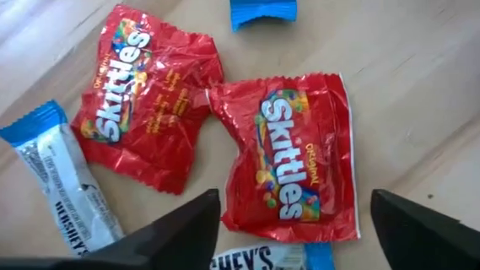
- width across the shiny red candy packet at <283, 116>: 5.5 centimetres
